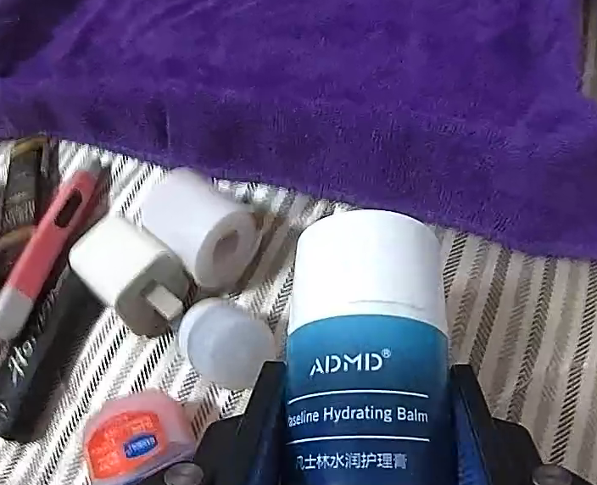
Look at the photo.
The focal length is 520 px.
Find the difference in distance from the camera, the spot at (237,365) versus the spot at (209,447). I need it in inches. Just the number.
2.1
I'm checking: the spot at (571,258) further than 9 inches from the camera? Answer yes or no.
No
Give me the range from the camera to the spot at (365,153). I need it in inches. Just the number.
6.5
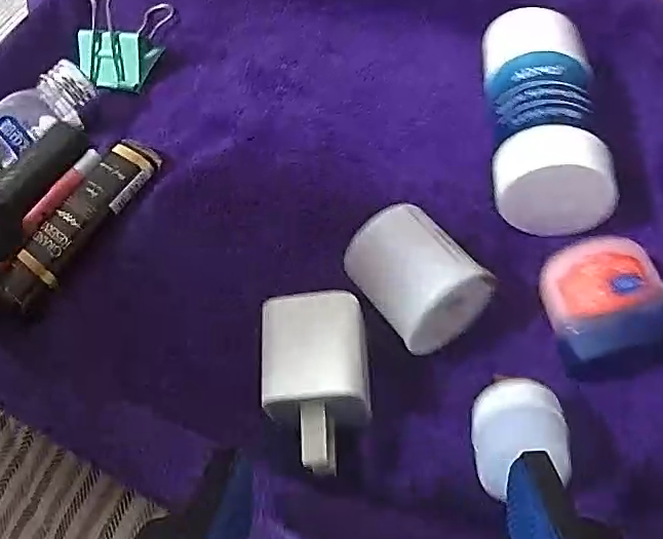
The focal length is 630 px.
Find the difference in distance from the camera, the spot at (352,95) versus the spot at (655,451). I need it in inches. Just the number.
3.5
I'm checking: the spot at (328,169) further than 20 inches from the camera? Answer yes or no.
No
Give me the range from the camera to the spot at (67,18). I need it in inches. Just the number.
11.2
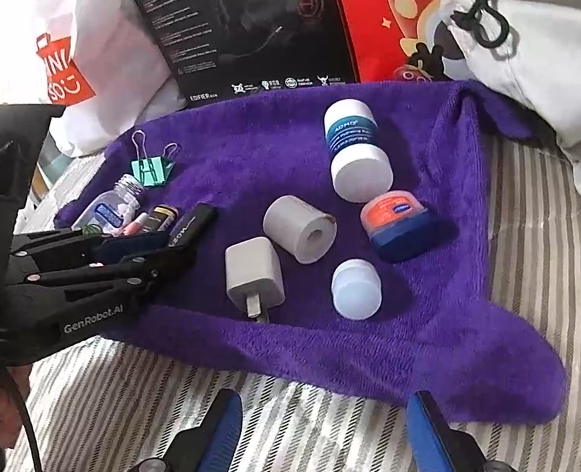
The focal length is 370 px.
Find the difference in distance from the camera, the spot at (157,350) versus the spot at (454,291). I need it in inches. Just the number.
2.2
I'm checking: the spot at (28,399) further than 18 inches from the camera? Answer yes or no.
No
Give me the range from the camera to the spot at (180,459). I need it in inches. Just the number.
2.9
